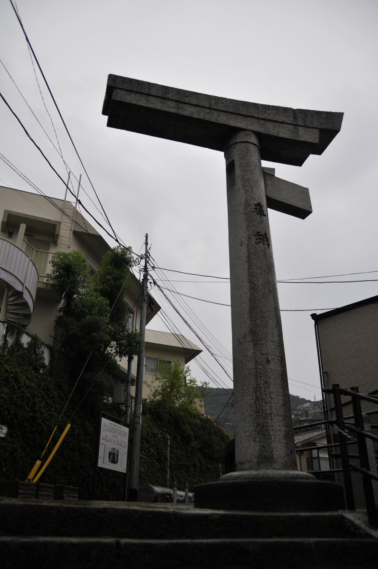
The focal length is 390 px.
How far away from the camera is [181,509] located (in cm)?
305

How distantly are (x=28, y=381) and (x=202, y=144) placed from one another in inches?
273

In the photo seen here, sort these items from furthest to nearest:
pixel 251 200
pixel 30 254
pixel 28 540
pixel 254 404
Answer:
pixel 30 254 → pixel 251 200 → pixel 254 404 → pixel 28 540

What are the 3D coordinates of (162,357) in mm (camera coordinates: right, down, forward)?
(-1576, 4252, 22938)

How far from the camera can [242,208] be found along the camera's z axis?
4957 mm

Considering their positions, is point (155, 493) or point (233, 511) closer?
point (233, 511)

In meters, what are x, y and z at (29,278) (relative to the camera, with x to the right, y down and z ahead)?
(-4.89, -0.17, 11.95)

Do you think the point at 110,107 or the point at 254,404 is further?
the point at 110,107

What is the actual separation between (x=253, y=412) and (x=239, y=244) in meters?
1.96

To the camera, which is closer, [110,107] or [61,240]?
[110,107]

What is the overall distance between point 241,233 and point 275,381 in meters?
1.83

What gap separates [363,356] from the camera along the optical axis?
9.88 meters

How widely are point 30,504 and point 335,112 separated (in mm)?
6110

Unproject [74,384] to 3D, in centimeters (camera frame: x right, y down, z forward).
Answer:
(-329, 288, 1123)

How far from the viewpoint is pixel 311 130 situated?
5.70 m

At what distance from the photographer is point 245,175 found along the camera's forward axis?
5125 mm

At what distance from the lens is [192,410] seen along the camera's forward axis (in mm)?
17594

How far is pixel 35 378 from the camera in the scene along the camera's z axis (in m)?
9.86

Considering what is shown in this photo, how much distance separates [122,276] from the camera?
1376 cm

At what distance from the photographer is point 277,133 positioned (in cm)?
548

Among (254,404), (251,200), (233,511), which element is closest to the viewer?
(233,511)

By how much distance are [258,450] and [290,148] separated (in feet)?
13.6

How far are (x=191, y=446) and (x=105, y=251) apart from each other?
8744 mm
